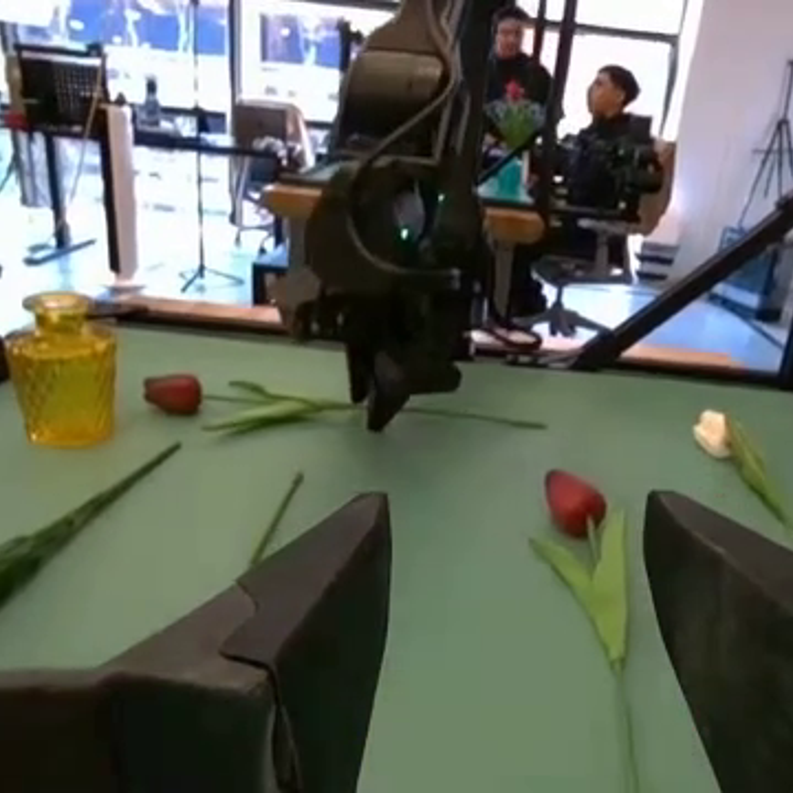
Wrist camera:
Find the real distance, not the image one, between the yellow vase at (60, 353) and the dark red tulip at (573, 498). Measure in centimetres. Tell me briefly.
It's about 35.7 centimeters.
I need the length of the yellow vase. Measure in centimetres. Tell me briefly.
I'd guess 10.7 centimeters.
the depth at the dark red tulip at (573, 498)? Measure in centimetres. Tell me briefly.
Roughly 44.7 centimeters from the viewpoint.
